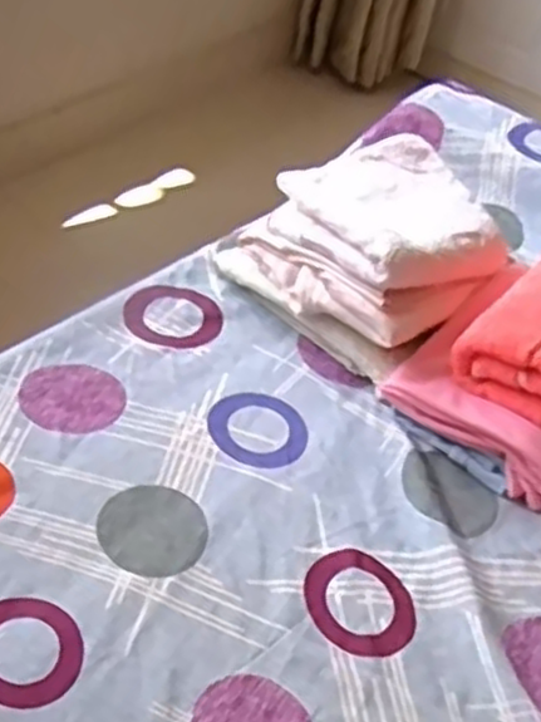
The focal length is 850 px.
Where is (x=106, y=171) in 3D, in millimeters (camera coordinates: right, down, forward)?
(-361, -392, 1898)

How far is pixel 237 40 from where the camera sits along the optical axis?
2013 millimetres

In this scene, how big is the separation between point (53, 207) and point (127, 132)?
22.1 centimetres

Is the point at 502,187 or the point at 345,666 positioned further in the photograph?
the point at 502,187

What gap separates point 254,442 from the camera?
30.92 inches

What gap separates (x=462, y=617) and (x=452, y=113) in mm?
689

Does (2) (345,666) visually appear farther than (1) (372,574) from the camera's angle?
No

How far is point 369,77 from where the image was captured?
2.08 meters

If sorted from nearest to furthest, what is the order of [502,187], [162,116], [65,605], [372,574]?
[65,605], [372,574], [502,187], [162,116]

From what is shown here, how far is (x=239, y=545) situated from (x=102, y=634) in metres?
0.14

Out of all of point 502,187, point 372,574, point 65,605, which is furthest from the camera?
point 502,187

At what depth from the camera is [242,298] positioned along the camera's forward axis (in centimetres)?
92.1

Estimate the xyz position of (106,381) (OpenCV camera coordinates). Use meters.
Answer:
(-0.159, 0.021, 0.809)

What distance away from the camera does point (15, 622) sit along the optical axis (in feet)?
1.98

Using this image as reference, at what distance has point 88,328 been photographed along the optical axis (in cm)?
84.8

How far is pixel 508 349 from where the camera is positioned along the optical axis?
0.76m

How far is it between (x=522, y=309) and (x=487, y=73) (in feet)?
4.42

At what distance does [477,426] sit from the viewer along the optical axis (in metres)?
0.78

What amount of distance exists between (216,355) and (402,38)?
136.5cm

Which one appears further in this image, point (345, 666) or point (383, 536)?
point (383, 536)

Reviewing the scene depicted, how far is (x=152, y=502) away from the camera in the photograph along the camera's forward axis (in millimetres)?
710

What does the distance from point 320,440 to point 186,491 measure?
140 mm

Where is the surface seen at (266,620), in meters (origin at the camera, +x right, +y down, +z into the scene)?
(-0.002, 0.203, 0.641)
